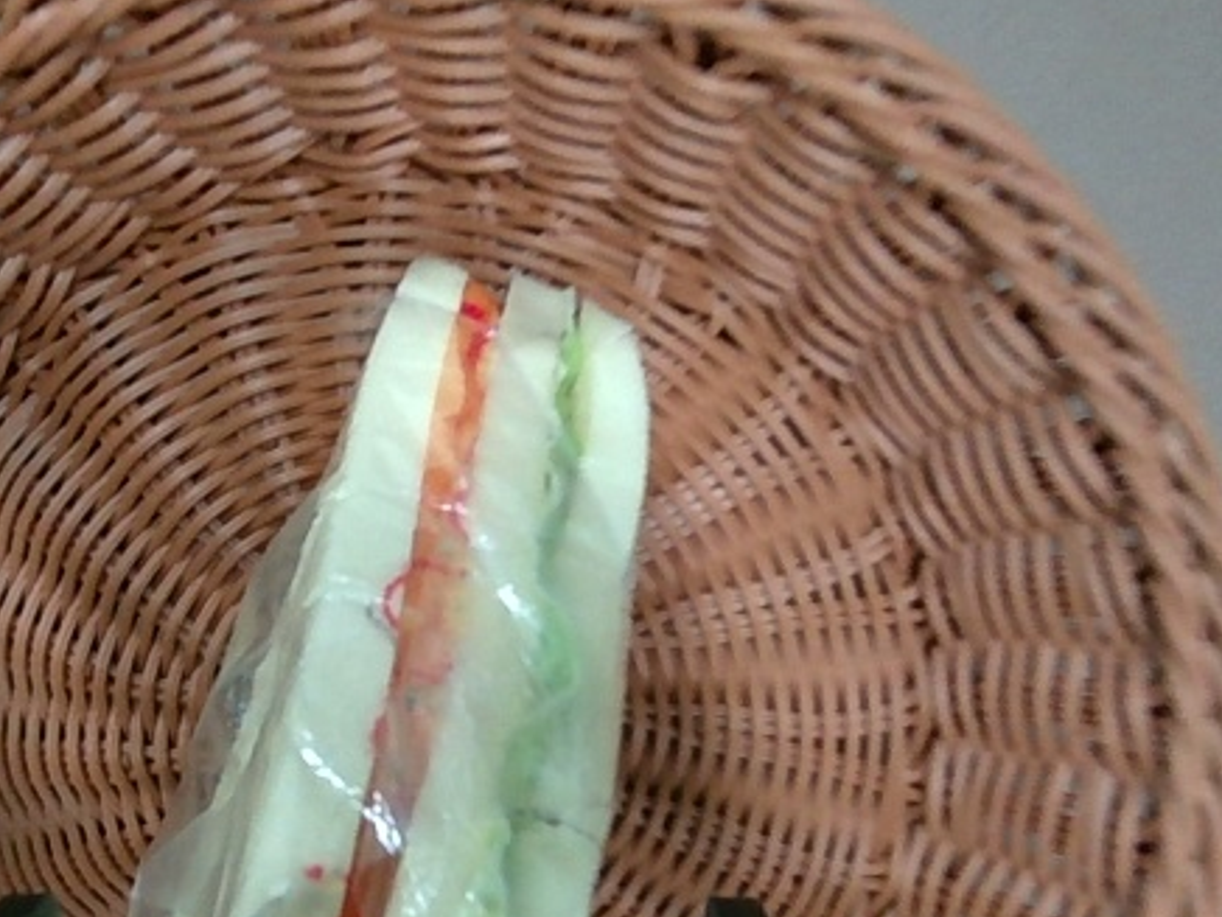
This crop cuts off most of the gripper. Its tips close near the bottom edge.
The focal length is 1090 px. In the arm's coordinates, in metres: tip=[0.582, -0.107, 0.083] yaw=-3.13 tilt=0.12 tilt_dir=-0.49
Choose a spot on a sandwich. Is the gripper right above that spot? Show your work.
Sandwich: pixel (441, 772)
Where the gripper would land: (392, 912)
Error right in the picture ≈ 0.011 m
Error up in the picture ≈ 0.029 m
Picture right, in the arm's axes = (cos(yaw), sin(yaw)) = (cos(-3.13), sin(-3.13)) = (-1.000, -0.012)
Picture up, in the arm's axes = (-sin(yaw), cos(yaw)) = (0.012, -1.000)
Move = error right × picture right + error up × picture up = 0.011 × (-1.000, -0.012) + 0.029 × (0.012, -1.000) = (-0.011, -0.029) m
Goal = tip + move = (0.582, -0.107) + (-0.011, -0.029) = (0.571, -0.136) m
Length of the move = √((-0.011)² + (-0.029)²) = 0.031 m
Lined up (within 0.02 m)? 0.031 ≥ 0.02, so no
